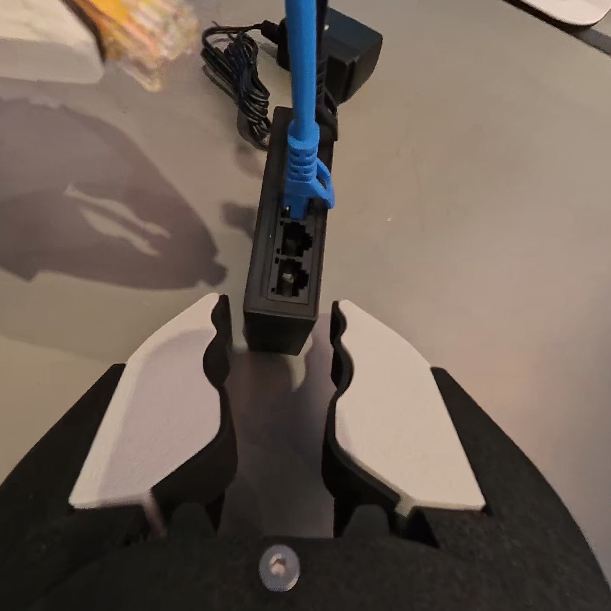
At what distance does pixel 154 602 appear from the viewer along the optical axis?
0.04 m

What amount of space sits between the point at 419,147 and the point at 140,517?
0.23 m

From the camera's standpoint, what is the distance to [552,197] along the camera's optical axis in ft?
0.72

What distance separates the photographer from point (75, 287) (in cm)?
15.4

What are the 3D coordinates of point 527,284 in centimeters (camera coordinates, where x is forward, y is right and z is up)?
(19.0, 11.5, 0.9)

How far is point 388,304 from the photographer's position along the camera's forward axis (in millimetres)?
174

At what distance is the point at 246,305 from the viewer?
0.343 feet

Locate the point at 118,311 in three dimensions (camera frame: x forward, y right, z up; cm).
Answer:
(15.3, -8.6, -0.4)

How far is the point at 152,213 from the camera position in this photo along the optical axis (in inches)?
6.98

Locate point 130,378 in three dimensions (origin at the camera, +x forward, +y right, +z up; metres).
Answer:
(0.082, -0.044, -0.019)

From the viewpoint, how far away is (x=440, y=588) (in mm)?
45

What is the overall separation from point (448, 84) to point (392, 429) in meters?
0.26

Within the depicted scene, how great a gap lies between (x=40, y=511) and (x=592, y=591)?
0.285ft

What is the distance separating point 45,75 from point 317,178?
0.234ft

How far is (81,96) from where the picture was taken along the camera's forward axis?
0.666 ft

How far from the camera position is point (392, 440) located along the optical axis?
7.2cm
